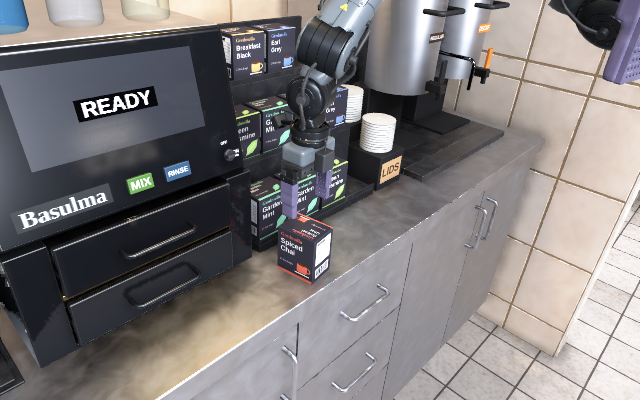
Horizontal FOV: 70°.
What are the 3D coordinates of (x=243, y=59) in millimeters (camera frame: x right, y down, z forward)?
(-170, -313, 1014)

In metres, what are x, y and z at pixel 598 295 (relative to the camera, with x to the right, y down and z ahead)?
(1.428, 0.490, 2.336)

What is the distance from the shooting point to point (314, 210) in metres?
1.093

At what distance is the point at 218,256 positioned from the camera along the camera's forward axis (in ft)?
2.828

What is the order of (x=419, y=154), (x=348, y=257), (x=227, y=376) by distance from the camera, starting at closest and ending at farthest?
(x=227, y=376) → (x=348, y=257) → (x=419, y=154)

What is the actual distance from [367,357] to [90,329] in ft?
2.585

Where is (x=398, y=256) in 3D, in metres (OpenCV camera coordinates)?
(0.200, 0.144, 1.160)

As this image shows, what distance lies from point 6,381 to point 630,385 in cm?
216.0

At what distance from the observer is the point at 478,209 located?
1.444 metres

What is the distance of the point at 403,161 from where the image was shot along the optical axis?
1.383 meters

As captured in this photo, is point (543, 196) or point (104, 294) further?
point (543, 196)

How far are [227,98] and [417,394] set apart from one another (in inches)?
56.96

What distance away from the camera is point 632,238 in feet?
9.251

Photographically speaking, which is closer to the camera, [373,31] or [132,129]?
[132,129]

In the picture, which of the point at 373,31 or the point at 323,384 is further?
the point at 373,31

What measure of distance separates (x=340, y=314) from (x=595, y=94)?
3.833 feet

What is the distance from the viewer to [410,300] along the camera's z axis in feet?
4.442

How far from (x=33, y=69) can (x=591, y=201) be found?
1720mm

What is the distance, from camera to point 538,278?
6.186 feet

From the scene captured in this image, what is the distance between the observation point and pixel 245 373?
853 mm

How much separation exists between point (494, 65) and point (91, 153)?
1.516m

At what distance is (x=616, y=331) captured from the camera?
2123 millimetres

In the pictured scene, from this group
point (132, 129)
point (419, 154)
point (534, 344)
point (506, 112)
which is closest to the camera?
point (132, 129)
